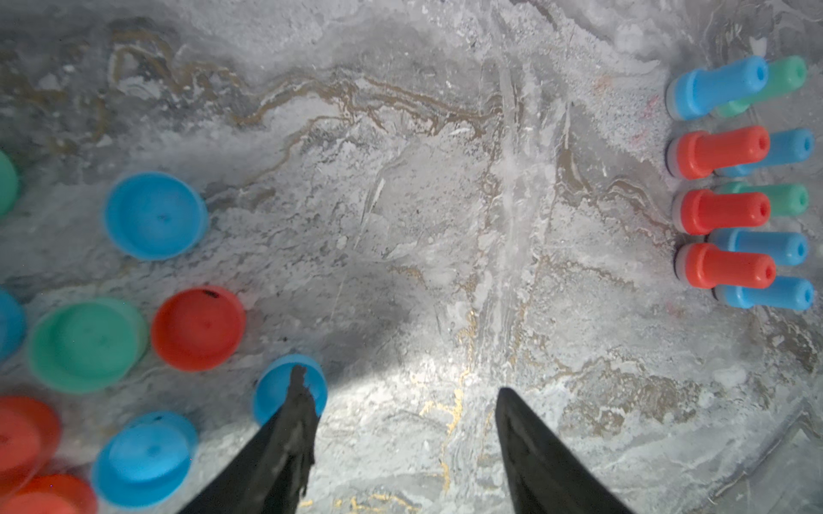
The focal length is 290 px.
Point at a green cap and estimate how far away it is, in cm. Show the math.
Location: (87, 344)
Opposite edges: (74, 303), (102, 388)
Size in the image = √((102 - 74)² + (388 - 303)²) = 89 px
Real size ≈ 2.6 cm
Depth = focal length · real size / size in the image = 290 · 2.6 / 89 = 8.5 cm
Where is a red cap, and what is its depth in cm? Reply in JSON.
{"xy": [198, 328], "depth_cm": 10.1}
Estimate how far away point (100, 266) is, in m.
0.094
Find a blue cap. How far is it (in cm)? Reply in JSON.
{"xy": [155, 216], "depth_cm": 9.4}
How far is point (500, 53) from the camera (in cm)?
13.6
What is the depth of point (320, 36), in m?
0.112
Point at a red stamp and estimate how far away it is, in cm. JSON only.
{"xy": [722, 209], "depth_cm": 16.1}
